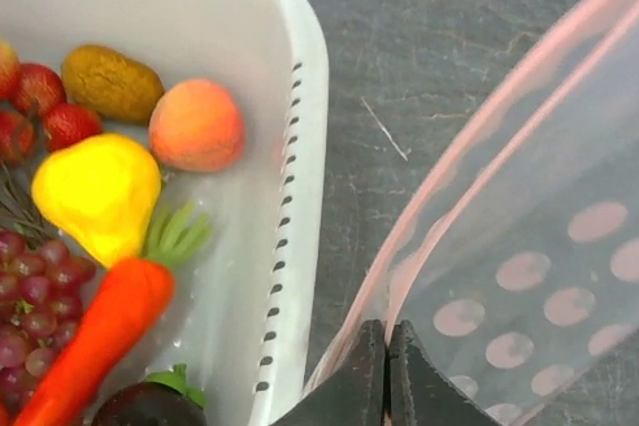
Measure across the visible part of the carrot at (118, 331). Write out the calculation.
Physical size ≈ 3.4 cm
Opposite edges: (86, 312), (137, 343)
Apparent size = sqrt((137 - 86)^2 + (343 - 312)^2) = 60 px
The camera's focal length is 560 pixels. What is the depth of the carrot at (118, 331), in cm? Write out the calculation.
Distance from the camera = focal length * physical size / apparent size = 560 * 3.4 / 60 = 31.7 cm
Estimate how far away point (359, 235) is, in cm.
45.3
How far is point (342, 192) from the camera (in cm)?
46.0
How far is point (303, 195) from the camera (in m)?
0.287
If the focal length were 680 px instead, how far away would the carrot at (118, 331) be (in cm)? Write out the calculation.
Distance from the camera = focal length * physical size / apparent size = 680 * 3.4 / 60 = 38.5 cm
